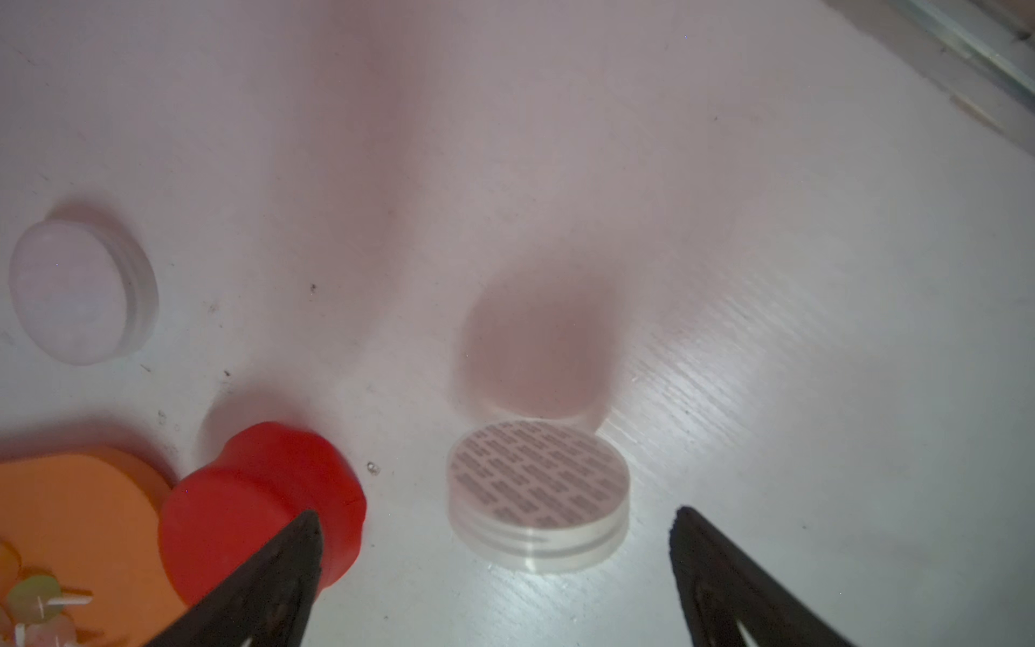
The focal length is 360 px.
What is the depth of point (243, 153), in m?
0.14
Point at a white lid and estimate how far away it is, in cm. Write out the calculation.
Pixel: (84, 295)
Endpoints: (74, 364), (90, 224)
Size in pixels = √((90 − 74)² + (364 − 224)²) = 141 px
Actual size ≈ 5.5 cm
Distance from the camera = focal length × actual size / size in pixels = 360 × 5.5 / 141 = 14.0 cm
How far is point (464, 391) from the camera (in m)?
0.14
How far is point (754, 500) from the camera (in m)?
0.13
